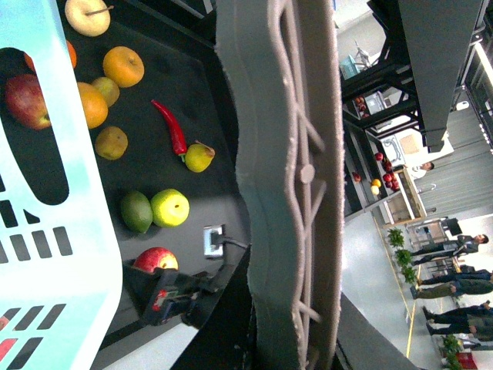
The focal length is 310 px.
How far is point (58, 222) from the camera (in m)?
0.225
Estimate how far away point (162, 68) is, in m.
0.788
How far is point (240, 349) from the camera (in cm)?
6.1
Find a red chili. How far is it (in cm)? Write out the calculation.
Location: (171, 127)
Endpoints: (161, 103), (183, 154)
Size in pixels = √((183 - 161)² + (154 - 103)²) = 56 px
Physical size ≈ 13.0 cm
Distance = focal length · physical size / size in pixels = 310 · 13.0 / 56 = 72.0 cm
